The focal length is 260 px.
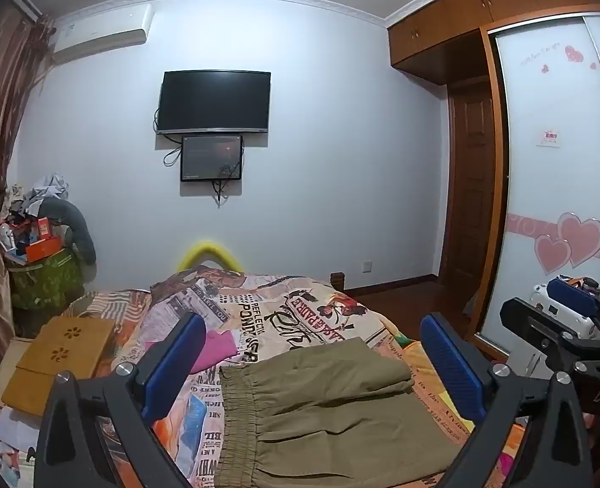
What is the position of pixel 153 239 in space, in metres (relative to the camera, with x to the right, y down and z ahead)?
(-1.002, -0.025, 1.566)

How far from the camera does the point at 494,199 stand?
1.134 m

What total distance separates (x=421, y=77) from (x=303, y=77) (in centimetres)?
127.9

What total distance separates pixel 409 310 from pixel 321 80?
195.6cm

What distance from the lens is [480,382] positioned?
0.210ft

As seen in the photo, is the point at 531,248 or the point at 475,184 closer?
the point at 531,248

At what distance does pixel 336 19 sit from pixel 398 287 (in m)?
2.565

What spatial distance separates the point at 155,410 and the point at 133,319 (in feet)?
3.612

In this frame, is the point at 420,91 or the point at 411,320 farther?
the point at 420,91

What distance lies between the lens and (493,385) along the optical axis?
60 mm

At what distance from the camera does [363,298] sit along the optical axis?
2.173m

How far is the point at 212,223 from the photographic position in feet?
5.529

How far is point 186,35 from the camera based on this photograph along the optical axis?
4.179 feet

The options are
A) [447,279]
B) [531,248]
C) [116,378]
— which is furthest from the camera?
[447,279]

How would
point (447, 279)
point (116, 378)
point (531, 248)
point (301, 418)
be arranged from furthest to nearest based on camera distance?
point (447, 279), point (531, 248), point (301, 418), point (116, 378)

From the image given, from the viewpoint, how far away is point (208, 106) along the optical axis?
1.429 m

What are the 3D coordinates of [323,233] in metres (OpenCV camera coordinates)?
(0.181, -0.079, 1.981)

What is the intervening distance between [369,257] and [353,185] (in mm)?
651

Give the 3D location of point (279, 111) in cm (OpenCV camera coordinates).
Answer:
(-15.4, -93.1, 165.2)

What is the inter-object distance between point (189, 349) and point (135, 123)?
1846 mm

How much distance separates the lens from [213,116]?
1456 millimetres

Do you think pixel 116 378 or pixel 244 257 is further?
pixel 244 257

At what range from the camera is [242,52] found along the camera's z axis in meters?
1.449
